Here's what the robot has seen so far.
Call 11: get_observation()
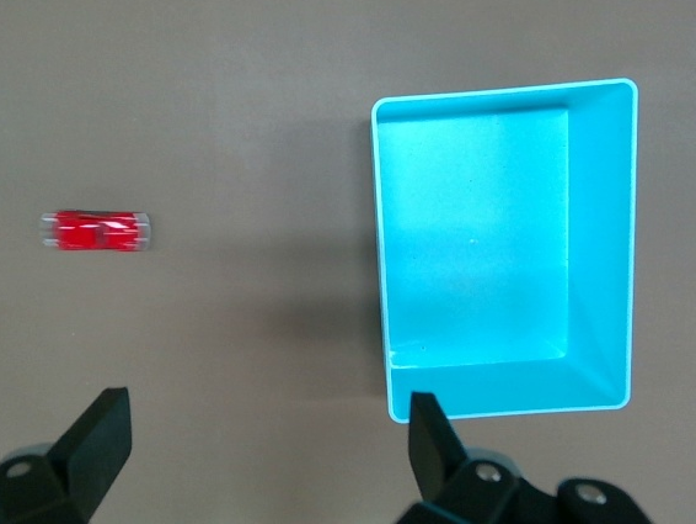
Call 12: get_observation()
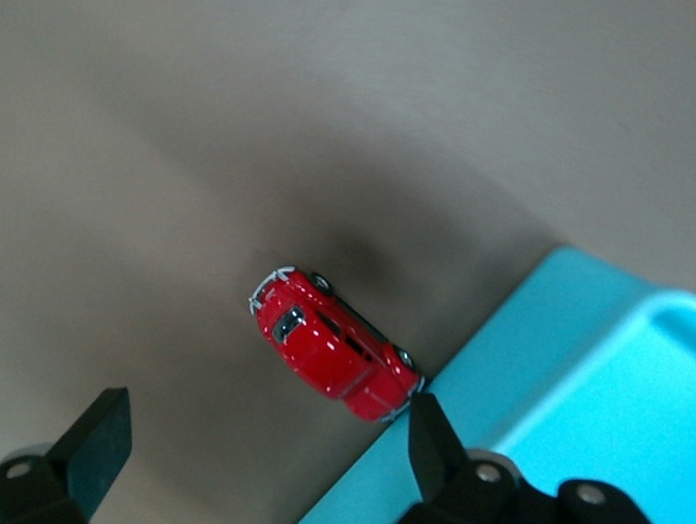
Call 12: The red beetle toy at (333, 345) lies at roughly 259 millimetres from the camera.
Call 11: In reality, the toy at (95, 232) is 45 millimetres wide.
